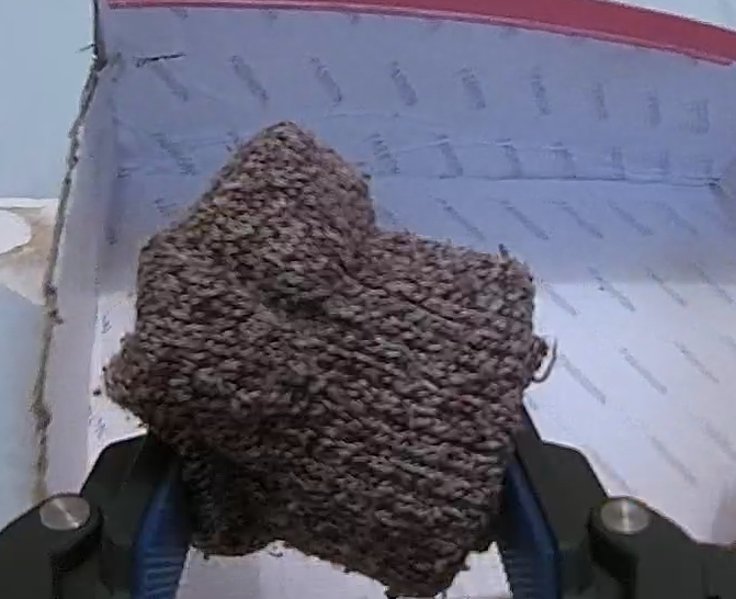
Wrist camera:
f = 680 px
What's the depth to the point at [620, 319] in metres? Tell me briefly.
The range from the camera to the point at [620, 319] is 0.239 metres.

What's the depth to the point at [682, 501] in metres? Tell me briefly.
The range from the camera to the point at [682, 501] is 0.201 metres.

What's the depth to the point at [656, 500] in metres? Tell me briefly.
The range from the camera to the point at [656, 500] is 0.200 metres.

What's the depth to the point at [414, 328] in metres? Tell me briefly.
The range from the camera to the point at [414, 328] is 0.096 metres.

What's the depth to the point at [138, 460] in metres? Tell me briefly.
The range from the camera to the point at [138, 460] is 0.091 metres.

